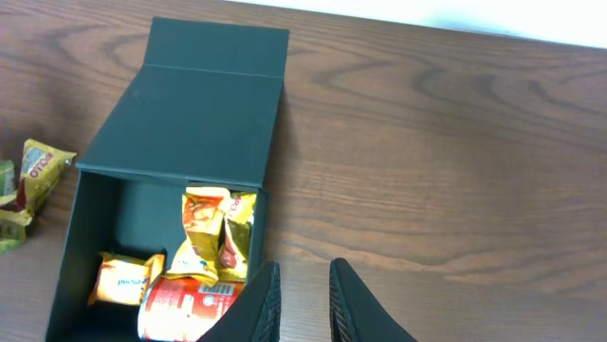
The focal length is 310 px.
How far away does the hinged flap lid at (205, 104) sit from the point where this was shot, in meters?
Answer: Approx. 0.391 meters.
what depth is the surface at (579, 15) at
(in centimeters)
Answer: Approx. 40.6 centimeters.
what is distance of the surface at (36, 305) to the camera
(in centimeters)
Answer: Approx. 37.9 centimeters.
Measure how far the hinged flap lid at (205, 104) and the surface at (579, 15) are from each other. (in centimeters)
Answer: Approx. 50.6 centimeters.
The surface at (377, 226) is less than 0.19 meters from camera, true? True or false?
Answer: False.
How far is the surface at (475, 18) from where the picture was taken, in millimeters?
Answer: Approx. 433 millimeters.
